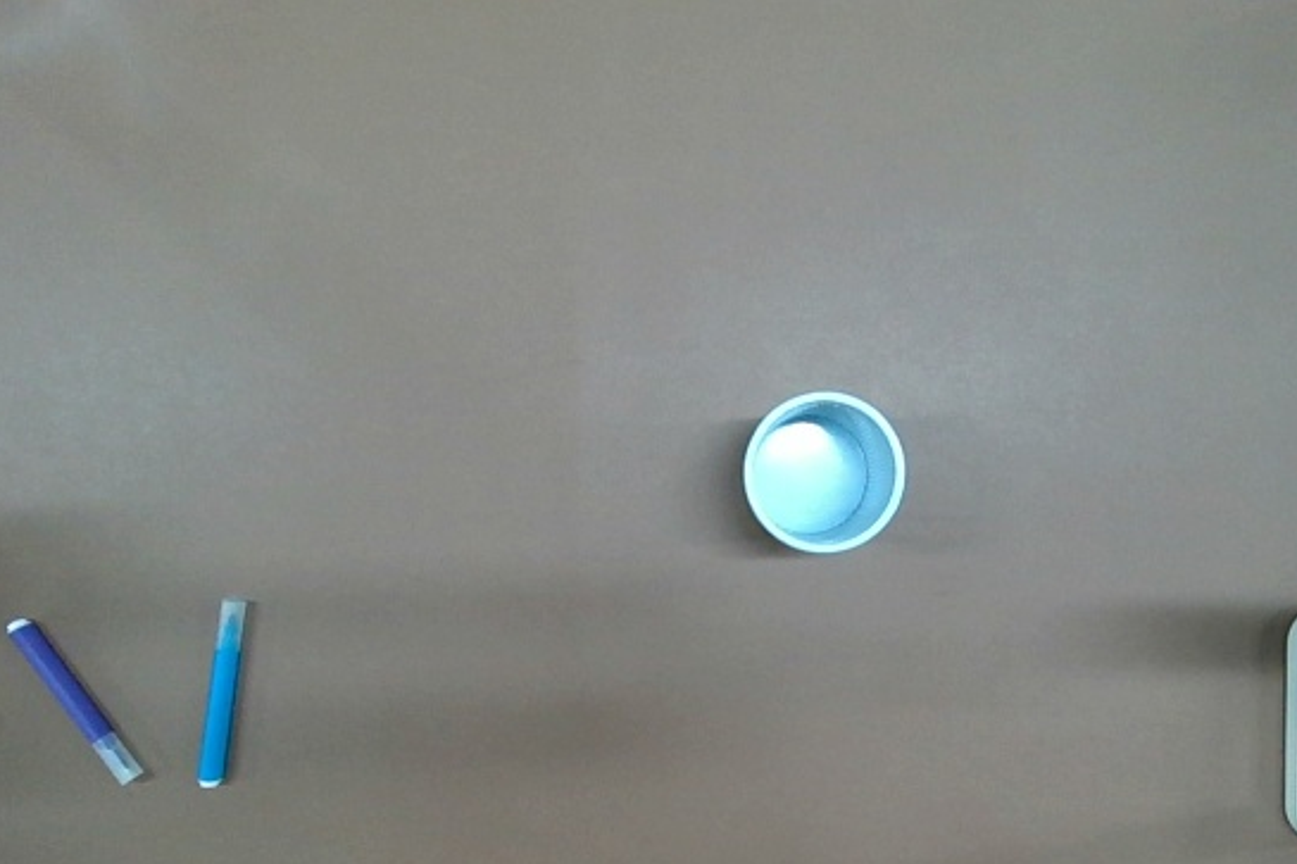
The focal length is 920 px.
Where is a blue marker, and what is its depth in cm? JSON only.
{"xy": [29, 639], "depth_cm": 61.6}
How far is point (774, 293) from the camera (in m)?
0.60
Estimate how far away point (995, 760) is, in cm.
63.3
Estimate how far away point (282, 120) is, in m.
0.58
